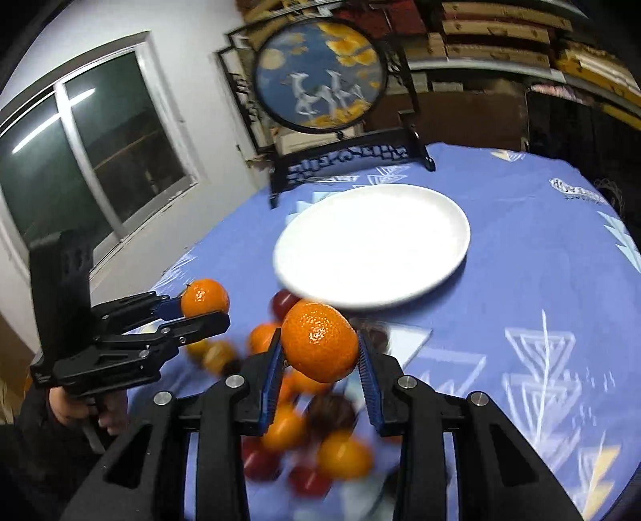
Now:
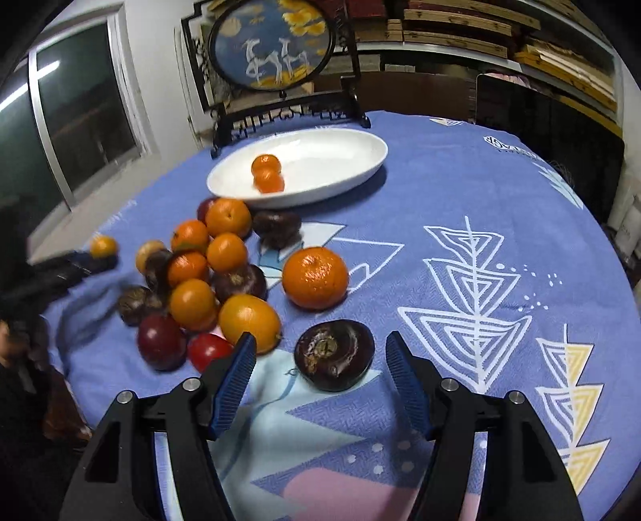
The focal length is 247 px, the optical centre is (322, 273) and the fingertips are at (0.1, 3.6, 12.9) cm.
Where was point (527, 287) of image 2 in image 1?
[585, 396]
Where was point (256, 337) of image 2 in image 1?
[352, 474]
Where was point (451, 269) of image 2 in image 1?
[525, 384]
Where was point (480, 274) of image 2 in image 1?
[548, 388]
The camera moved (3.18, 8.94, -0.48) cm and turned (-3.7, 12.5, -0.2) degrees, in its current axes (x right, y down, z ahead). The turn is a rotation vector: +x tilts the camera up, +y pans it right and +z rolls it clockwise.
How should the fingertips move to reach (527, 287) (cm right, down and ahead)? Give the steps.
Match in image 1: (585, 396)
Lens distortion: too large to triangulate
Depth by eye ≈ 15.4 cm
Right of the camera ≈ 17.2 cm
Down from the camera ≈ 1.2 cm
From the fingertips = (right, down, depth) - fingertips = (17.2, 1.2, 15.4) - (0.1, 3.6, 12.9) = (17.1, -2.4, 2.5) cm
Between the fingers? no
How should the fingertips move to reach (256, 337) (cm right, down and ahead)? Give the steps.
Match in image 1: (352, 474)
Lens distortion: too large to triangulate
Depth by eye ≈ 14.0 cm
Right of the camera ≈ -3.9 cm
Down from the camera ≈ 3.8 cm
From the fingertips = (right, down, depth) - fingertips = (-3.9, 3.8, 14.0) - (0.1, 3.6, 12.9) = (-4.0, 0.2, 1.1) cm
Between the fingers? maybe
